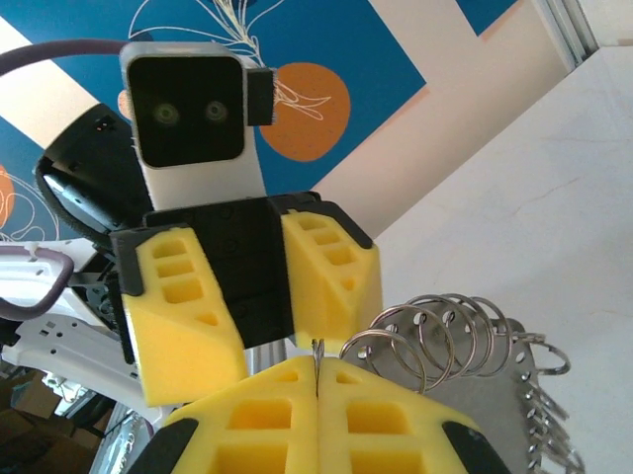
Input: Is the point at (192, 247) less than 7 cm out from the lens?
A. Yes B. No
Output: B
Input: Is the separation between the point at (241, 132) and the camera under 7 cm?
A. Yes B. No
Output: B
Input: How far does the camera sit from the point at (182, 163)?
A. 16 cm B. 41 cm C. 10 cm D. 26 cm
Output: A
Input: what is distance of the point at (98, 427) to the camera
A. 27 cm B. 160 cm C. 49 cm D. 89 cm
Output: B
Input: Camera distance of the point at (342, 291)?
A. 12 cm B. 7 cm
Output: A
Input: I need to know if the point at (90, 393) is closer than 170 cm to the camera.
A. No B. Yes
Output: B
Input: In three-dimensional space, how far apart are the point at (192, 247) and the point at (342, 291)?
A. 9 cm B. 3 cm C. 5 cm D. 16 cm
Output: C
